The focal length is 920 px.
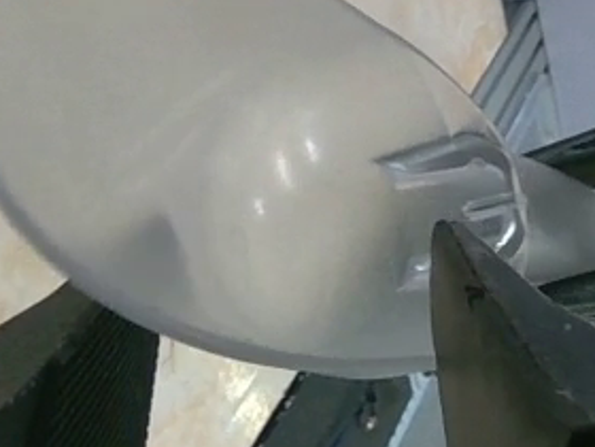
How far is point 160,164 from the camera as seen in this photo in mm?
120

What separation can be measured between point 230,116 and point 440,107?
51mm

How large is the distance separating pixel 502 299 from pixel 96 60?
0.058 metres

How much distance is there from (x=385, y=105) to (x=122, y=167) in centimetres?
5.3

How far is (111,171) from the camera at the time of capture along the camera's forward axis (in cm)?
11.5

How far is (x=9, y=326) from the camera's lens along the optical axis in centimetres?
10.0

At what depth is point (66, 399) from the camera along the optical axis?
0.280 feet

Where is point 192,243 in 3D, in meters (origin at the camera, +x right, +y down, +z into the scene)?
(-0.014, 0.002, 0.122)

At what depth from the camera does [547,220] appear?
0.652 ft

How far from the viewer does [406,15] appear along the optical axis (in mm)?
648

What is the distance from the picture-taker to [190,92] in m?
0.125

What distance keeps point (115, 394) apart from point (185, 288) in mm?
18

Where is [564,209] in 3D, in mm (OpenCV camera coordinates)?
(59, -3, 205)

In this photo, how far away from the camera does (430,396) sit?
71.2 cm

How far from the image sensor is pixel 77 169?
111mm

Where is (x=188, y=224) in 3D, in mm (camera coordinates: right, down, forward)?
(-14, 0, 122)

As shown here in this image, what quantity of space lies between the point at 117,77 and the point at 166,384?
35.8 cm
